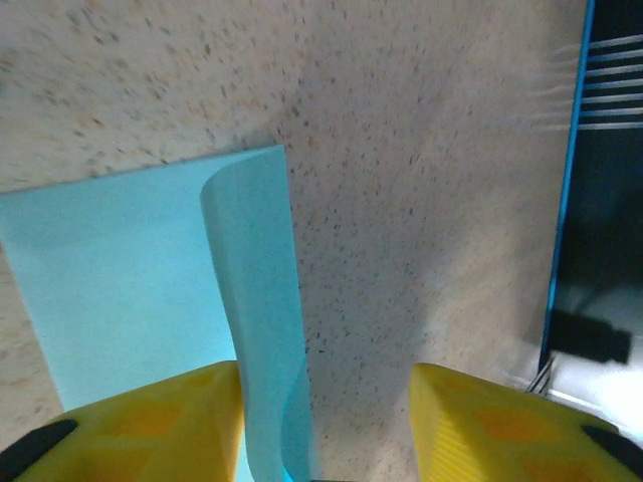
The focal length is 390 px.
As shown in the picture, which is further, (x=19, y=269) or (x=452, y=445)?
(x=19, y=269)

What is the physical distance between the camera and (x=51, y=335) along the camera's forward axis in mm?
113

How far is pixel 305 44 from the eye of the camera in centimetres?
16.6

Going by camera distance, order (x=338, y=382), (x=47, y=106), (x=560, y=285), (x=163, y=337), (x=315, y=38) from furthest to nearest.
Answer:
(x=560, y=285)
(x=338, y=382)
(x=315, y=38)
(x=163, y=337)
(x=47, y=106)

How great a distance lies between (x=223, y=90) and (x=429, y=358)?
248mm

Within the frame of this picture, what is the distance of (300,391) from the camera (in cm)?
19.6

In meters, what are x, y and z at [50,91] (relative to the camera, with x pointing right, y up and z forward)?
(-0.073, 0.040, 0.104)

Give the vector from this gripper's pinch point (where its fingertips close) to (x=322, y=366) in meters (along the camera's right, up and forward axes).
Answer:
(-0.001, -0.032, 0.114)

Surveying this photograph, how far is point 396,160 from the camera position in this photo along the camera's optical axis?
228mm

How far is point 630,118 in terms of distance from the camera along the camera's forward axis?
0.53m

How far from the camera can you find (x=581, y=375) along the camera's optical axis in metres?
0.61

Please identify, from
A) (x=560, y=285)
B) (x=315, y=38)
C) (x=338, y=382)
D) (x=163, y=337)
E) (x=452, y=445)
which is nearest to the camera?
(x=452, y=445)

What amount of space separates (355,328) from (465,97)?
7.27 inches

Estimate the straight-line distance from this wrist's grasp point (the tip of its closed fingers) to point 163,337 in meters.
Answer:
0.07

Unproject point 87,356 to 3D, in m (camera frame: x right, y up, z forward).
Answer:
(-0.073, -0.036, 0.121)

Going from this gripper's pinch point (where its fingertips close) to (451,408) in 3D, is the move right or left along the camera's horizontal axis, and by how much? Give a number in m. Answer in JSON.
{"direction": "right", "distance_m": 0.022}

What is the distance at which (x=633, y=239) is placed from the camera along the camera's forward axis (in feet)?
1.79

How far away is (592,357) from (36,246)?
0.72 metres

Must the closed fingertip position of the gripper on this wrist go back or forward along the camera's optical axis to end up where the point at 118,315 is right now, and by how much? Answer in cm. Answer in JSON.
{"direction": "forward", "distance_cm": 3.2}

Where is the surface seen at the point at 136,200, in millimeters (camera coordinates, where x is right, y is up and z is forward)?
(-59, 13, 124)

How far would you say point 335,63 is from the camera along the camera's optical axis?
0.18 meters

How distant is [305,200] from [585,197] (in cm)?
56.7

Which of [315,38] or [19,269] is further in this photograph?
[315,38]

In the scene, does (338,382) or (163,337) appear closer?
(163,337)

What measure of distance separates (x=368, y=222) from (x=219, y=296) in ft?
0.32

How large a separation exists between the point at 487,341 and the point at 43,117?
0.41 m

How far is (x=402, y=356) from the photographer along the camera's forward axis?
26.9 centimetres
